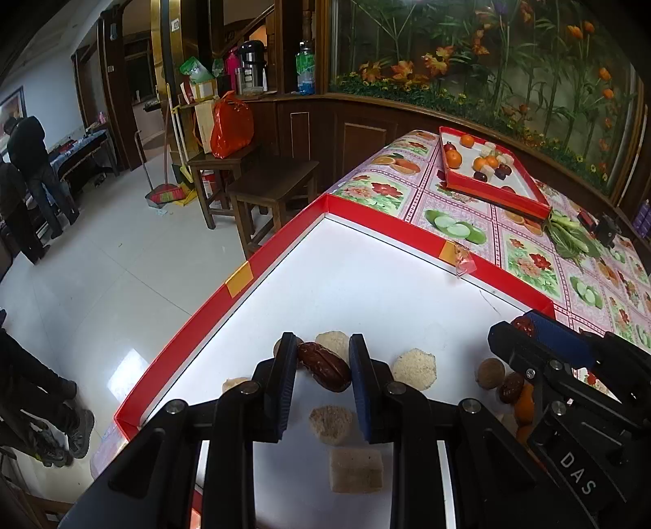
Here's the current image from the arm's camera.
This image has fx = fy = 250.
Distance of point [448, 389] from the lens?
143 millimetres

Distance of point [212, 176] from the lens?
1377 millimetres

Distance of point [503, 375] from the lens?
131 millimetres

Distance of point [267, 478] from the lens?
105 millimetres

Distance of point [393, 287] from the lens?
200 millimetres

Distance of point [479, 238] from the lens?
264 millimetres

